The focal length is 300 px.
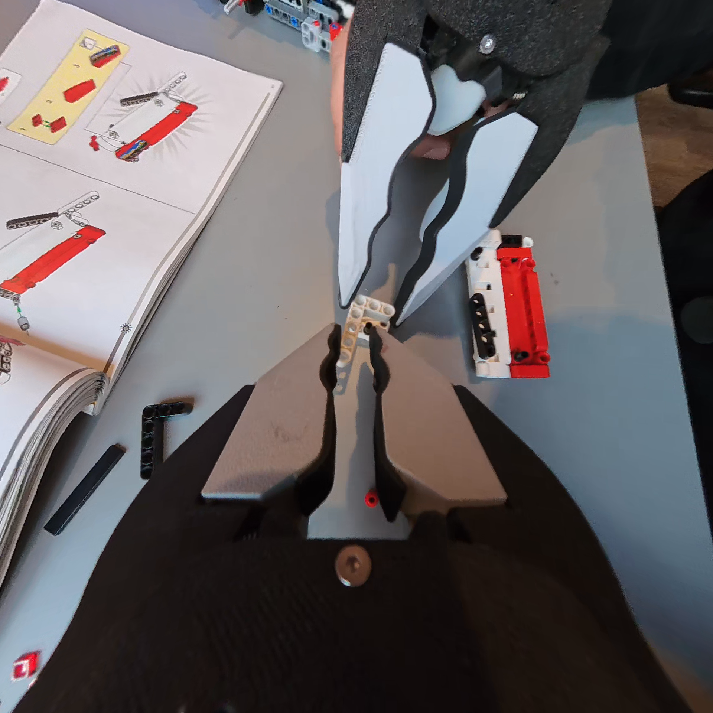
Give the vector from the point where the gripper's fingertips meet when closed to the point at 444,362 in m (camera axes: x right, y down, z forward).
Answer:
(0.056, 0.019, 0.038)

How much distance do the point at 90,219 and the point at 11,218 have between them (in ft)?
0.146

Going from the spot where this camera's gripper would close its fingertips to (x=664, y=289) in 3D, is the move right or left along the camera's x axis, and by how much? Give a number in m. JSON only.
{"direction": "right", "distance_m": 0.219}

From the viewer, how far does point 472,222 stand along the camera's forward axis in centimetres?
13.6

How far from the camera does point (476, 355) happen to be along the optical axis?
181 millimetres

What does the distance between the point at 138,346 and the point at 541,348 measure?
248 mm

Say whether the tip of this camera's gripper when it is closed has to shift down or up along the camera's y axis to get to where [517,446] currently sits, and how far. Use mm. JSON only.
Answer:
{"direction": "down", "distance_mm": 38}

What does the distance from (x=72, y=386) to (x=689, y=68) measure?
476mm

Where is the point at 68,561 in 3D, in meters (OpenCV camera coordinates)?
(-0.147, 0.105, 0.153)

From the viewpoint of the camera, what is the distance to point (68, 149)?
0.207 m

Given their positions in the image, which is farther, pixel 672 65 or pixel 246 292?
pixel 672 65

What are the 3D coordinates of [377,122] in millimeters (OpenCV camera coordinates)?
(8, -93, 119)

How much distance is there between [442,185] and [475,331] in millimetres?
121

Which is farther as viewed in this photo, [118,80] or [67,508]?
[118,80]

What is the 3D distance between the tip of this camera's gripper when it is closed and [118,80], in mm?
273

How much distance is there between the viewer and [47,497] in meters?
0.159

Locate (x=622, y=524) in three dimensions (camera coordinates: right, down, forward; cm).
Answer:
(15.4, 9.7, 17.3)

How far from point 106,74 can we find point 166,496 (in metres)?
0.326

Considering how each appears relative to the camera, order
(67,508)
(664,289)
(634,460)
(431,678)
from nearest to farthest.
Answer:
1. (431,678)
2. (67,508)
3. (634,460)
4. (664,289)

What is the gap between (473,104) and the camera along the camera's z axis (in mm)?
135

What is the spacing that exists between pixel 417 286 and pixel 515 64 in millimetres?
87

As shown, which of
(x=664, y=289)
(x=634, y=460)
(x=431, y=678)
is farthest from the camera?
(x=664, y=289)

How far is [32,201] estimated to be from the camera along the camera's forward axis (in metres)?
0.191

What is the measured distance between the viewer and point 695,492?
0.590 feet

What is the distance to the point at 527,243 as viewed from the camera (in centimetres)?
20.4

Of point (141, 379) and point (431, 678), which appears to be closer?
point (431, 678)

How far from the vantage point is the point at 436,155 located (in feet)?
0.579
